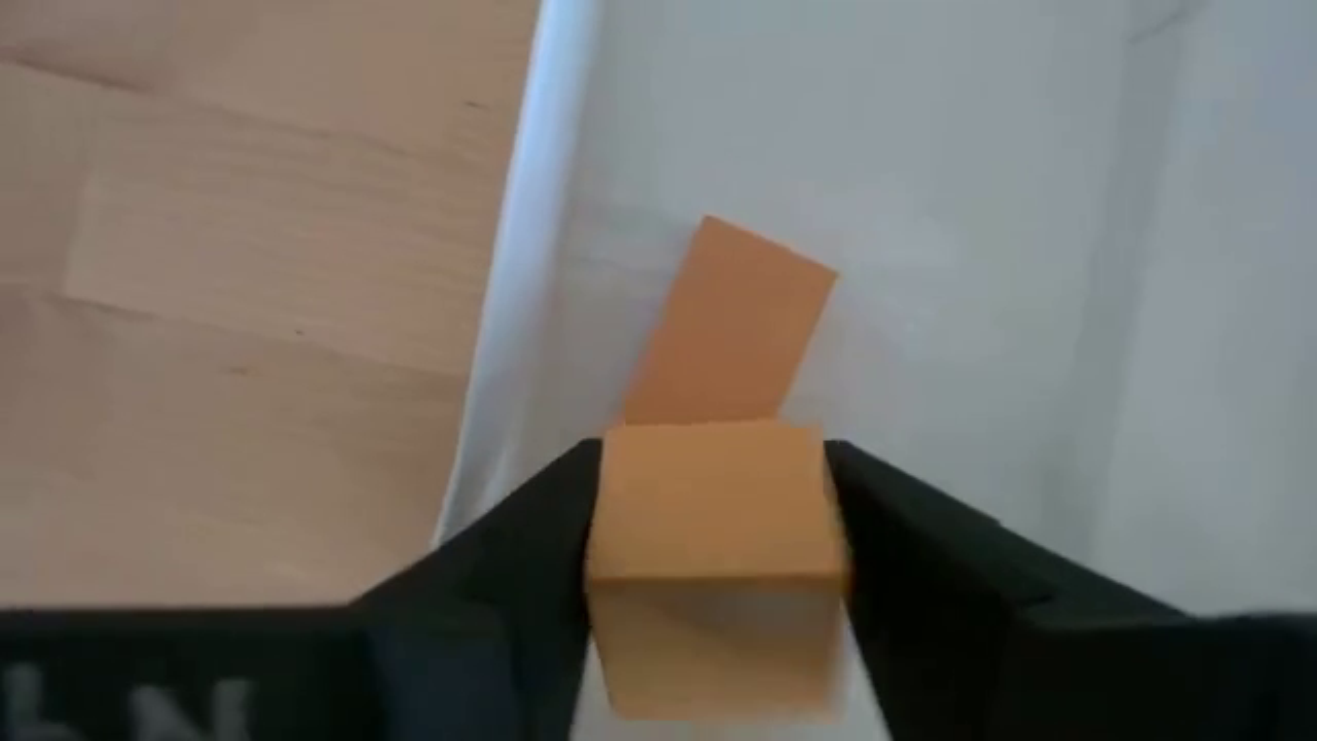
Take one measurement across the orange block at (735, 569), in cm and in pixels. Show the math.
Actual size ≈ 2.9 cm
Edges: (587, 569), (846, 569)
Size in the image = 846 − 587 = 259 px
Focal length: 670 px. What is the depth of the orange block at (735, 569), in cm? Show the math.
Depth = focal length × actual size ÷ size in the image = 670 × 2.9 ÷ 259 = 7.5 cm
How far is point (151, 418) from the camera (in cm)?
15.4
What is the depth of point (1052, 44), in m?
0.160
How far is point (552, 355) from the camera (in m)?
0.158
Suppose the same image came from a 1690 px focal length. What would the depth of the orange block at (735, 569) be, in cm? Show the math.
Depth = focal length × actual size ÷ size in the image = 1690 × 2.9 ÷ 259 = 18.9 cm
